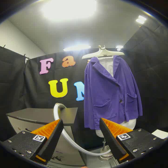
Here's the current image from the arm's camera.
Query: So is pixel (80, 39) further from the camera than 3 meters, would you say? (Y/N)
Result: N
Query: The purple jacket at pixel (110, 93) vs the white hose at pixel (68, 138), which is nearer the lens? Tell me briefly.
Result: the white hose
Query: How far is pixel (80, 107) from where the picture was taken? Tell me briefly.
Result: Approximately 1.026 meters.
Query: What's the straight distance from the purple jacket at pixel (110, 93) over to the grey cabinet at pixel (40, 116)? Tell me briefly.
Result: About 0.487 meters.
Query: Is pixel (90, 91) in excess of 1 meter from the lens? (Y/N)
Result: N
